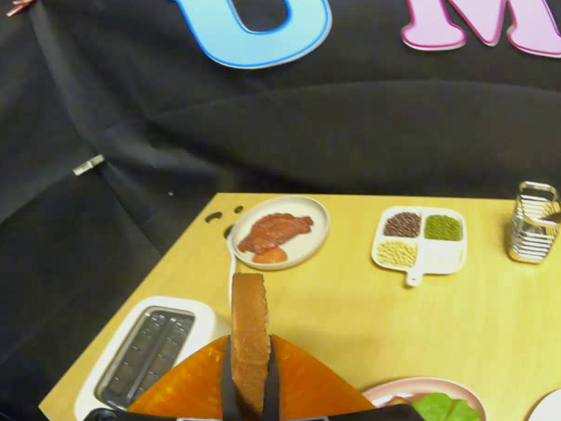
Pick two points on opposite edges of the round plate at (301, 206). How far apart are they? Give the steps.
Real span ≈ 21.7 cm
Edge pixels: (230, 248), (328, 218)
Span in pixels = √((328 − 230)² + (248 − 218)²) = 102 px
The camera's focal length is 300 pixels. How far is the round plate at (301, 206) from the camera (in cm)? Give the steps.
Distance from the camera = focal length × real span / span in pixels = 300 × 21.7 / 102 = 63.8 cm
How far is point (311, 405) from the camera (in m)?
0.082
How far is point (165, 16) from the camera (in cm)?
53.0
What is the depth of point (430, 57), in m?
0.409
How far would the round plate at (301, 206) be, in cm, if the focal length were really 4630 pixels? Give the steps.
Distance from the camera = focal length × real span / span in pixels = 4630 × 21.7 / 102 = 985.0 cm
